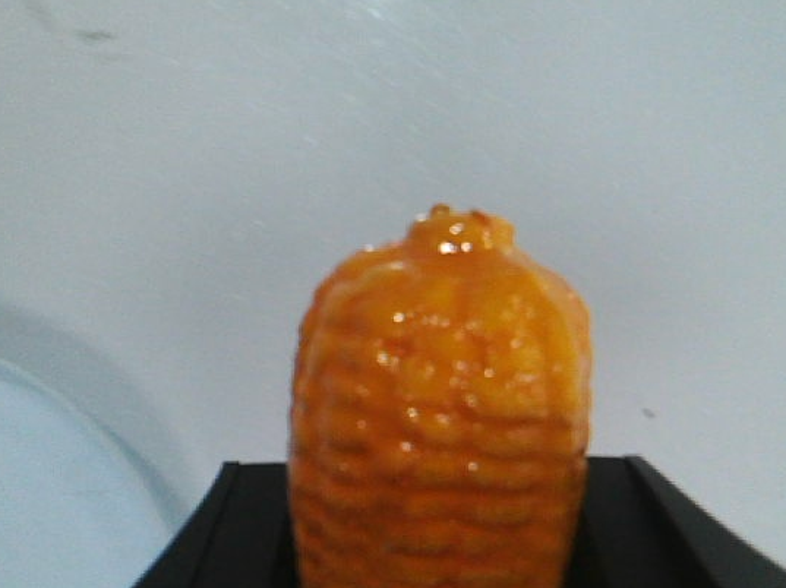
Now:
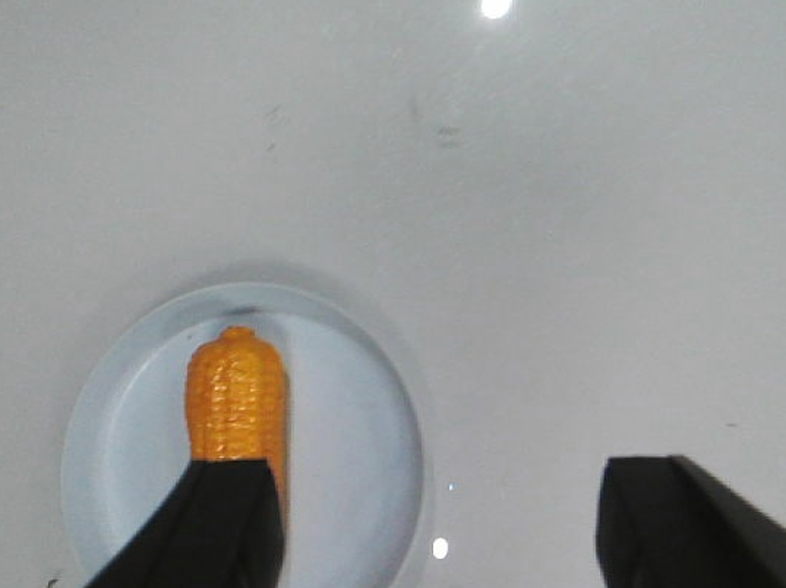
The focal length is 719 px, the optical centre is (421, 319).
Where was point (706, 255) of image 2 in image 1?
[543, 151]
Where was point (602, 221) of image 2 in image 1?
[377, 130]
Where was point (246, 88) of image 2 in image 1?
out of view
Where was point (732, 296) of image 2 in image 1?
[595, 206]
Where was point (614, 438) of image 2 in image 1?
hidden
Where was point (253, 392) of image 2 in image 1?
out of view
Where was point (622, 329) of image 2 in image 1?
hidden
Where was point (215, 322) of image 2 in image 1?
out of view
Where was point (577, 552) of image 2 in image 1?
out of view
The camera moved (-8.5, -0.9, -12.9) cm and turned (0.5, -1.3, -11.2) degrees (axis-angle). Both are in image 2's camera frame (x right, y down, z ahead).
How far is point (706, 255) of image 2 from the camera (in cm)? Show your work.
In image 1: (543, 151)
Lens distortion: small
Corrected for the turn = (543, 151) rotated by (-0.5, 1.3, 11.2) degrees = (589, 185)
Disparity in x = 589 - 706 = -117 px
Pixels from centre = 589 - 421 = 168 px
Depth = (focal length * move right - pixels from centre * move ahead) / disparity = (719 * (-8.5) - 168 * (-12.9)) / (-117) = (-6111.5 - (-2167.2)) / (-117) = -3944.3 / (-117) = 33.7 cm
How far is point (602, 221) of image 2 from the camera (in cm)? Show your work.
In image 1: (377, 130)
Lens distortion: small
Corrected for the turn = (377, 130) rotated by (-0.5, 1.3, 11.2) degrees = (430, 133)
Disparity in x = 430 - 602 = -172 px
Pixels from centre = 430 - 421 = 9 px
Depth = (focal length * move right - pixels from centre * move ahead) / disparity = (719 * (-8.5) - 9 * (-12.9)) / (-172) = (-6111.5 - (-116.1)) / (-172) = -5995.4 / (-172) = 34.9 cm
